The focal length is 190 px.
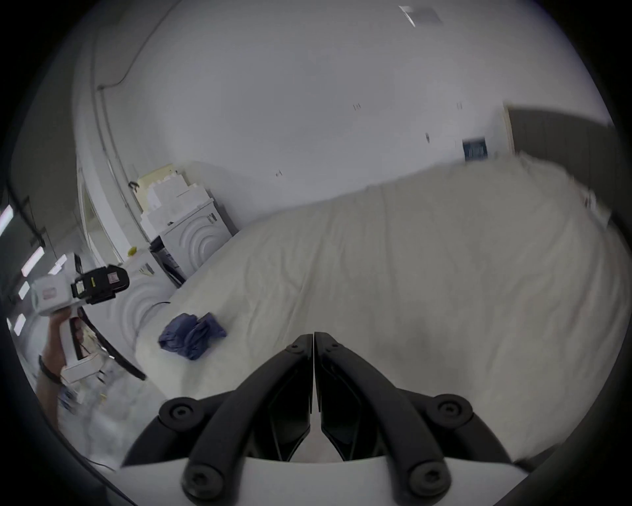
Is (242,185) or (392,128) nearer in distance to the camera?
(392,128)

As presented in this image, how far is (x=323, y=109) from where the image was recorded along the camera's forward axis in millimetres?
895

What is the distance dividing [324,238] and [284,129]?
850 millimetres

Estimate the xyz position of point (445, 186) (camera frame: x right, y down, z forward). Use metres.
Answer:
(0.521, -0.268, 0.608)

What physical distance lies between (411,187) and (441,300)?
0.623 meters

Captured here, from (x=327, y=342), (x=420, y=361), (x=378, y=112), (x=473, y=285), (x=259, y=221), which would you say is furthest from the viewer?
(x=259, y=221)

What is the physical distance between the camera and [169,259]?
3.235 ft

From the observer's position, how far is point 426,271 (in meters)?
0.352

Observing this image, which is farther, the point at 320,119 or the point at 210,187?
the point at 210,187

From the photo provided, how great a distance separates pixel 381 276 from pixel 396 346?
173 millimetres

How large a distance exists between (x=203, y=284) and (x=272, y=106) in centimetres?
112.3

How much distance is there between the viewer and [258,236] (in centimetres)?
99.7

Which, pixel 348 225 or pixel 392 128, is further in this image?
pixel 392 128

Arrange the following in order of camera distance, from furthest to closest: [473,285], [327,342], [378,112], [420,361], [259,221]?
[259,221] > [378,112] > [473,285] > [420,361] > [327,342]

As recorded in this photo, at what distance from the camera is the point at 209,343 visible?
1.413 feet

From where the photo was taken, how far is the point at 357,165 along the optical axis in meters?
1.049

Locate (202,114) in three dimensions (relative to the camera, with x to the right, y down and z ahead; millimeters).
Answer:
(-883, -1087, 1016)

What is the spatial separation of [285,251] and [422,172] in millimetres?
844

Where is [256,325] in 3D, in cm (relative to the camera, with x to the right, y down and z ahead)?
(-14.7, 17.9, 42.9)

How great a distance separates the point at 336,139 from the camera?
3.247 feet

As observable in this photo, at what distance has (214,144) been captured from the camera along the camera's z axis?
3.836 ft

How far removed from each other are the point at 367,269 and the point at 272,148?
1.088 m

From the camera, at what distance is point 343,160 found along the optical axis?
1054mm
